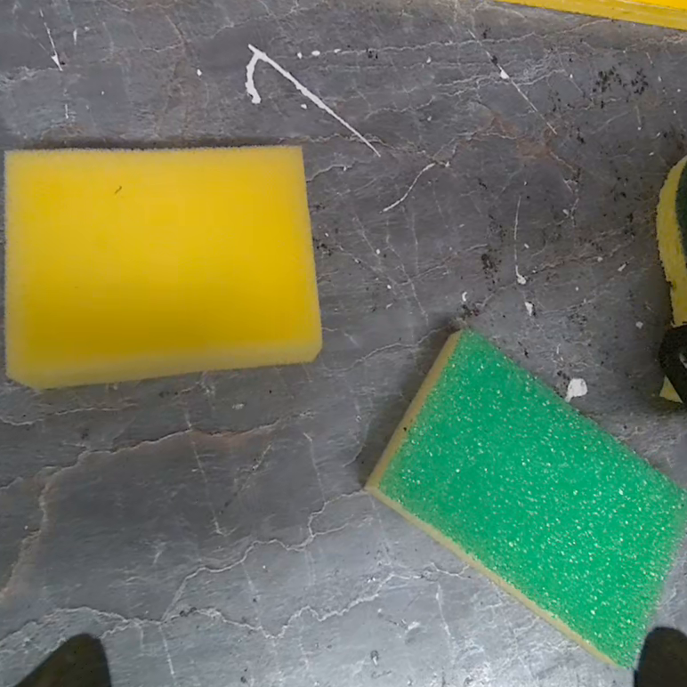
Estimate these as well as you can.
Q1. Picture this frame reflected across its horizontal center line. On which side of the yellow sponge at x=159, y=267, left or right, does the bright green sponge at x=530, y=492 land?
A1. right

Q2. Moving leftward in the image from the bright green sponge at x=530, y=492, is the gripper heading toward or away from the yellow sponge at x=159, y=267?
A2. toward

